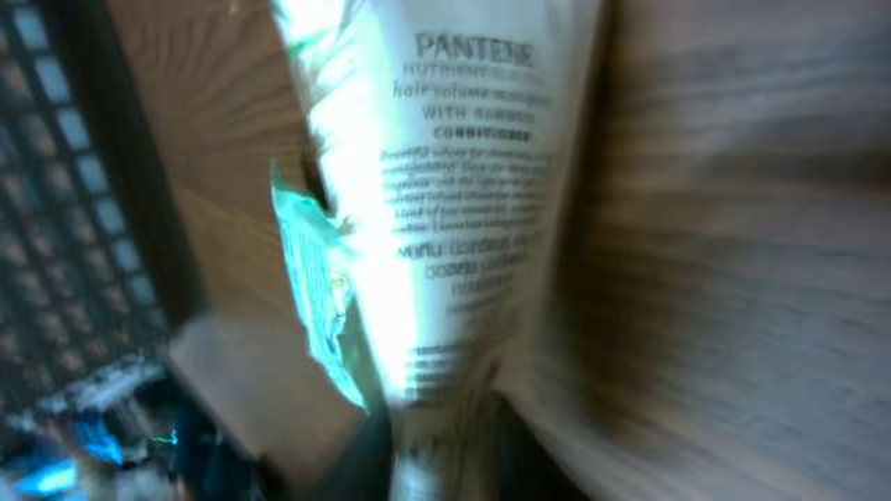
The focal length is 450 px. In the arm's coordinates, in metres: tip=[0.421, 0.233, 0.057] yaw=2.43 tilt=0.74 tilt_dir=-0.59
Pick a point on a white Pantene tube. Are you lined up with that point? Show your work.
White Pantene tube: at (443, 81)
Spot straight below the gripper: (586, 287)
Error right in the image ~ -0.018 m
Error up in the image ~ 0.062 m
Image right, in the arm's axes = (cos(yaw), sin(yaw)) = (cos(2.43), sin(2.43)) = (-0.757, 0.653)
Image up, in the arm's axes = (-sin(yaw), cos(yaw)) = (-0.653, -0.757)
Move = error right * image right + error up * image up = -0.018 * (-0.757, 0.653) + 0.062 * (-0.653, -0.757) = (-0.027, -0.059) m
New position = tip + move = (0.421, 0.233) + (-0.027, -0.059) = (0.394, 0.174) m
Distance to move = sqrt((-0.027)**2 + (-0.059)**2) = 0.065 m
Lined up (within 0.02 m)? 0.065 >= 0.02, so no
